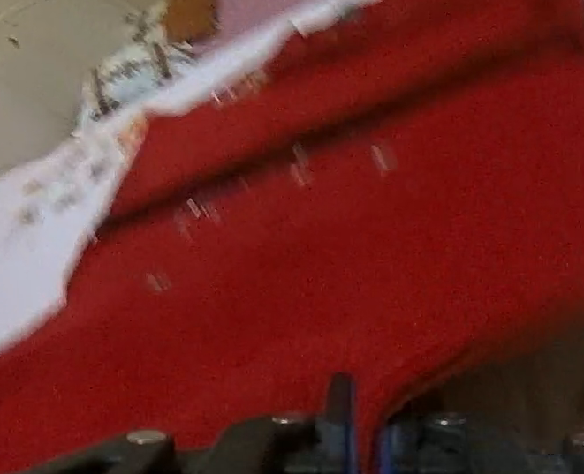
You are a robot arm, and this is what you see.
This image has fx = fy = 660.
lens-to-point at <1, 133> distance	1.668 m.
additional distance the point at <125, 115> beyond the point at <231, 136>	0.310 m.
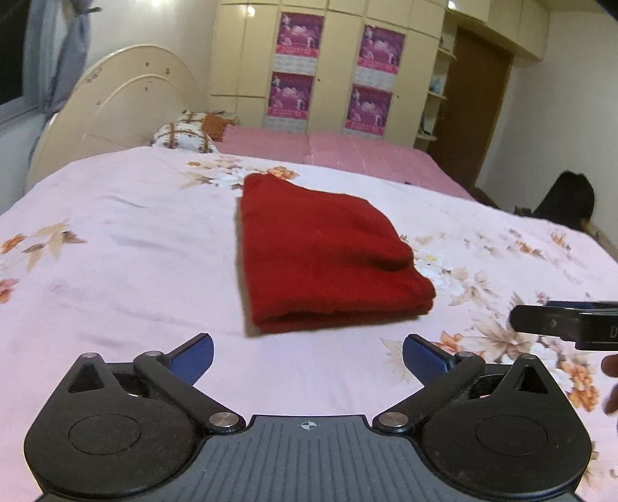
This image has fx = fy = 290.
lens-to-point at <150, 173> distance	0.511 m.
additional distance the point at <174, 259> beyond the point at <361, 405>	0.109 m.
